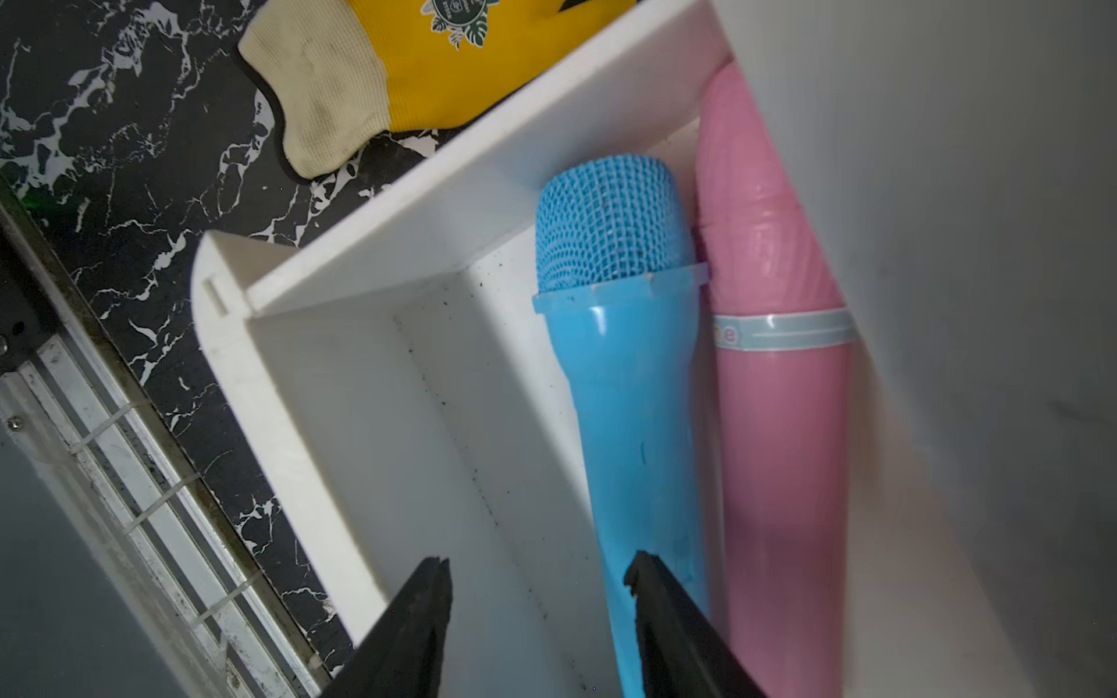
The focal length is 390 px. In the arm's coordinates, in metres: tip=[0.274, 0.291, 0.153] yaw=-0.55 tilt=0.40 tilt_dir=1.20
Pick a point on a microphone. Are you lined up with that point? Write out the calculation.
Microphone: at (785, 333)
Spot straight below the gripper: (567, 475)
Error right in the image ≈ 0.060 m
Error up in the image ≈ 0.055 m
Image right, in the arm's axes = (cos(yaw), sin(yaw)) = (cos(-0.55), sin(-0.55)) = (0.853, -0.523)
Image up, in the arm's axes = (-sin(yaw), cos(yaw)) = (0.523, 0.853)
Move = error right × image right + error up × image up = 0.060 × (0.853, -0.523) + 0.055 × (0.523, 0.853) = (0.080, 0.016) m
Goal = tip + move = (0.274, 0.291) + (0.080, 0.016) = (0.354, 0.307) m
Distance to move = √(0.080² + 0.016²) = 0.082 m
Lined up (within 0.02 m)? 0.082 ≥ 0.02, so no
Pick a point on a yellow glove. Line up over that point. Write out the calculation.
Yellow glove: at (366, 66)
Spot straight below the gripper: (567, 475)
Error right in the image ≈ -0.107 m
Error up in the image ≈ 0.181 m
Image right, in the arm's axes = (cos(yaw), sin(yaw)) = (cos(-0.55), sin(-0.55)) = (0.853, -0.523)
Image up, in the arm's axes = (-sin(yaw), cos(yaw)) = (0.523, 0.853)
Move = error right × image right + error up × image up = -0.107 × (0.853, -0.523) + 0.181 × (0.523, 0.853) = (0.003, 0.210) m
Goal = tip + move = (0.274, 0.291) + (0.003, 0.210) = (0.277, 0.501) m
Distance to move = √(0.003² + 0.210²) = 0.210 m
Lined up to begin with (within 0.02 m)? 0.210 ≥ 0.02, so no
